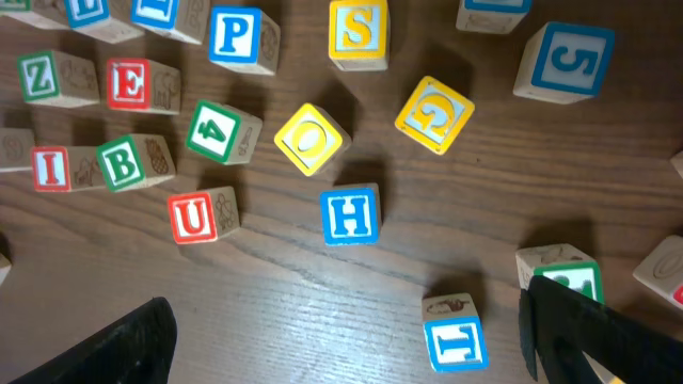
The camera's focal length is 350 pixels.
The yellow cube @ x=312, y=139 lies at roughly 190 mm from the camera.
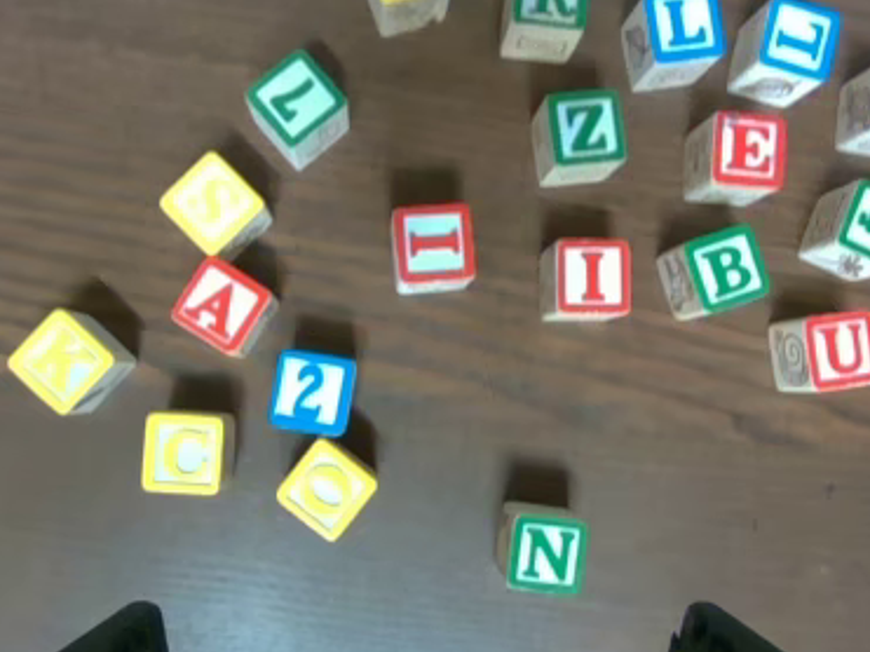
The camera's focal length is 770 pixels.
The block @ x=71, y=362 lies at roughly 291 mm from the camera.
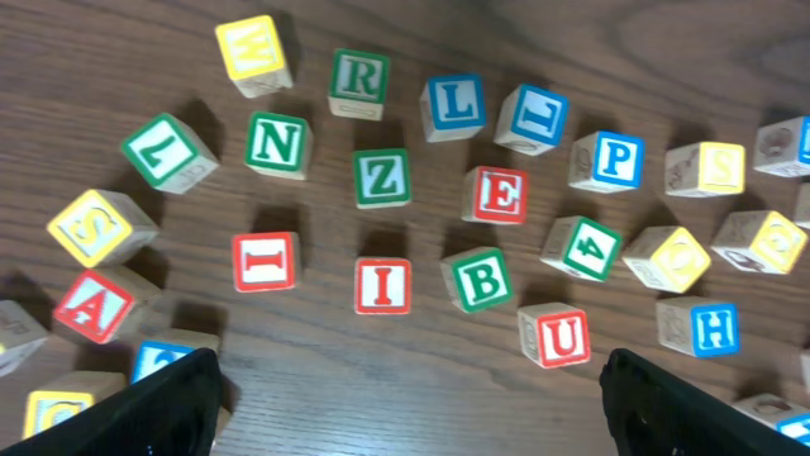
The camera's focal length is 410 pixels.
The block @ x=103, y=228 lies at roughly 208 mm from the camera.
